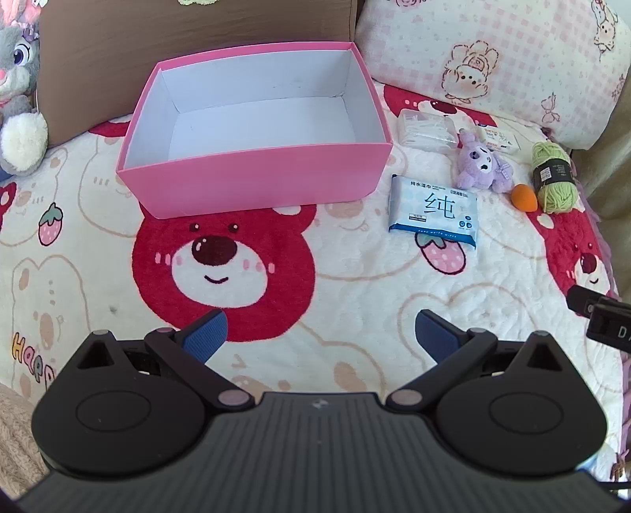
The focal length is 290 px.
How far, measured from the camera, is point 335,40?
0.373 m

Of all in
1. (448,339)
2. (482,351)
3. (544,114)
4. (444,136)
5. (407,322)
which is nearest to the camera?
(482,351)

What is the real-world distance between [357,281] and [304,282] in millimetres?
59

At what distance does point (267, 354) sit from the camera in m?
0.283

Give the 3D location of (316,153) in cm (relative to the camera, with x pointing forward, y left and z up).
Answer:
(27.3, 0.2, 8.6)

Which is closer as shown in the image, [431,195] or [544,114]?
[431,195]

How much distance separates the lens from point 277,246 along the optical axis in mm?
339

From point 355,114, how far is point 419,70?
16.6 cm

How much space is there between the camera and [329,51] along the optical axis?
13.98 inches

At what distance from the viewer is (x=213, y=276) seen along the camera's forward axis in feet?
1.038

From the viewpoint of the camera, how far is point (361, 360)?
0.285m

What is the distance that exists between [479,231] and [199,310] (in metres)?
0.366

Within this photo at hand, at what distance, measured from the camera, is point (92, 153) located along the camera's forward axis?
1.258 feet

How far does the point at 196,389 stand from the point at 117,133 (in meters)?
0.518

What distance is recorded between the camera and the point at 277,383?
27.0 centimetres

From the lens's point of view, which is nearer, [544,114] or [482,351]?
[482,351]

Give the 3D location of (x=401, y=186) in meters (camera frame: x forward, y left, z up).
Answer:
(0.367, -0.108, 0.074)

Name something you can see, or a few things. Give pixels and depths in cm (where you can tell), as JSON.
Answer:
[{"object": "small white tissue pack", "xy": [498, 138], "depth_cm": 41.7}, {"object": "empty pink box", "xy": [260, 174], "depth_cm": 29.0}, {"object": "green yarn ball", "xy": [552, 178], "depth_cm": 34.7}, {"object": "orange sponge egg", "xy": [523, 199], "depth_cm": 36.6}, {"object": "grey plush rabbit", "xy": [18, 99]}, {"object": "purple plush toy", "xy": [482, 164], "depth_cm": 36.8}]
